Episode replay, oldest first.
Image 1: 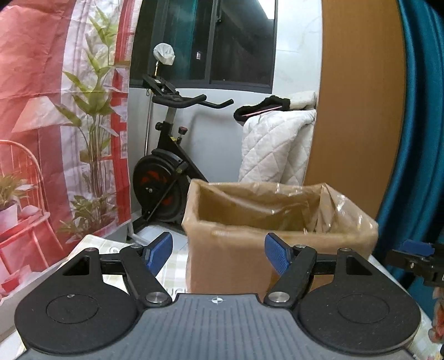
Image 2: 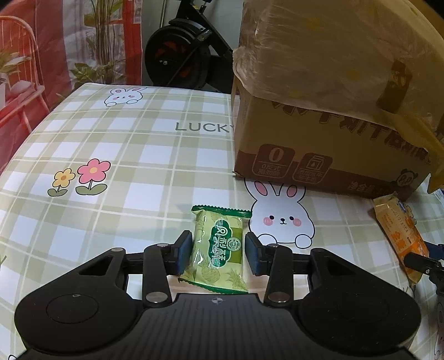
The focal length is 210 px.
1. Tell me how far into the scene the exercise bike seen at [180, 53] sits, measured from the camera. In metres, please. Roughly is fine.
0.9 m.
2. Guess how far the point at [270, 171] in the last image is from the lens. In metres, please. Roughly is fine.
It's roughly 0.2 m from the lens.
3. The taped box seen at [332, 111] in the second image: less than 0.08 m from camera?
No
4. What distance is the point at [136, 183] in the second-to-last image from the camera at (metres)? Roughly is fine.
I'd say 1.4 m.
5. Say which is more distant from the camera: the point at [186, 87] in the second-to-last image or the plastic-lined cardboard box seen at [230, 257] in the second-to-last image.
The point at [186, 87] in the second-to-last image sits farther back.
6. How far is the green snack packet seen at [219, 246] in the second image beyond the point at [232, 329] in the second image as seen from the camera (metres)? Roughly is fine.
Just about 0.1 m.
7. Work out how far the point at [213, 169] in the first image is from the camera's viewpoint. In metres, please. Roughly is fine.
It's roughly 1.4 m from the lens.
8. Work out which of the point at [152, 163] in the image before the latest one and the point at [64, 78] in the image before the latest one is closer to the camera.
the point at [64, 78] in the image before the latest one
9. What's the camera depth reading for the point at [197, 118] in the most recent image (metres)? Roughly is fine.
0.3 m.
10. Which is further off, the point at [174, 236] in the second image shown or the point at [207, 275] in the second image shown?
The farther one is the point at [174, 236] in the second image shown.
